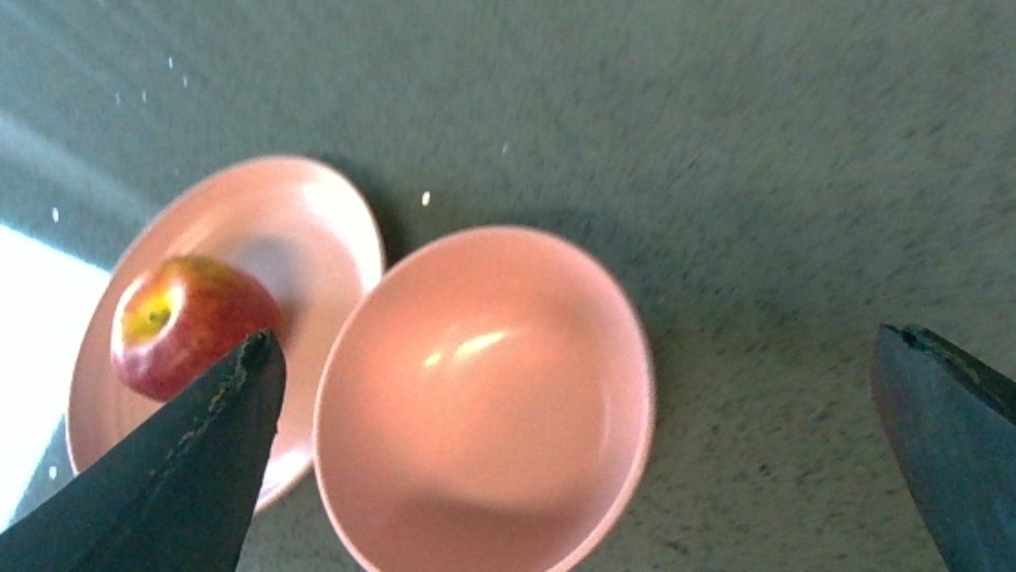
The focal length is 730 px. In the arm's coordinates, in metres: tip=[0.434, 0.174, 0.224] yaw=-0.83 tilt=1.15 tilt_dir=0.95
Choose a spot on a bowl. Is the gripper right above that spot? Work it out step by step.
Bowl: pixel (488, 403)
Spot straight below the gripper: (754, 538)
Error right in the image ≈ -0.102 m
Error up in the image ≈ 0.058 m
Image right, in the arm's axes = (cos(yaw), sin(yaw)) = (cos(-0.83), sin(-0.83)) = (0.675, -0.738)
Image up, in the arm's axes = (-sin(yaw), cos(yaw)) = (0.738, 0.675)
Move = error right * image right + error up * image up = -0.102 * (0.675, -0.738) + 0.058 * (0.738, 0.675) = (-0.026, 0.114) m
New position = tip + move = (0.434, 0.174) + (-0.026, 0.114) = (0.408, 0.288) m
Length of the move = sqrt((-0.026)^2 + 0.114^2) = 0.117 m
Lined up (within 0.02 m)? 0.117 >= 0.02, so no
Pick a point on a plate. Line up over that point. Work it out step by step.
Plate: pixel (286, 219)
Spot straight below the gripper: (754, 538)
Error right in the image ≈ -0.232 m
Error up in the image ≈ 0.179 m
Image right, in the arm's axes = (cos(yaw), sin(yaw)) = (cos(-0.83), sin(-0.83)) = (0.675, -0.738)
Image up, in the arm's axes = (-sin(yaw), cos(yaw)) = (0.738, 0.675)
Move = error right * image right + error up * image up = -0.232 * (0.675, -0.738) + 0.179 * (0.738, 0.675) = (-0.024, 0.292) m
New position = tip + move = (0.434, 0.174) + (-0.024, 0.292) = (0.410, 0.466) m
Length of the move = sqrt((-0.024)^2 + 0.292^2) = 0.293 m
Already lined up (within 0.02 m)? 0.293 >= 0.02, so no
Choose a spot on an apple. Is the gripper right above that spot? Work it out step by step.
Apple: pixel (193, 306)
Spot straight below the gripper: (754, 538)
Error right in the image ≈ -0.224 m
Error up in the image ≈ 0.098 m
Image right, in the arm's axes = (cos(yaw), sin(yaw)) = (cos(-0.83), sin(-0.83)) = (0.675, -0.738)
Image up, in the arm's axes = (-sin(yaw), cos(yaw)) = (0.738, 0.675)
Move = error right * image right + error up * image up = -0.224 * (0.675, -0.738) + 0.098 * (0.738, 0.675) = (-0.079, 0.231) m
New position = tip + move = (0.434, 0.174) + (-0.079, 0.231) = (0.355, 0.405) m
Length of the move = sqrt((-0.079)^2 + 0.231^2) = 0.244 m
Lined up (within 0.02 m)? 0.244 >= 0.02, so no
